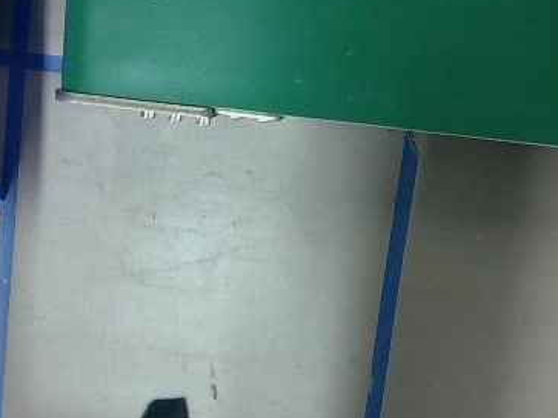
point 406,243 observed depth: 17.2 in
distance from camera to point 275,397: 18.3 in
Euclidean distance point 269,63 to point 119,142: 5.1 in
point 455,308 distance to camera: 17.4 in
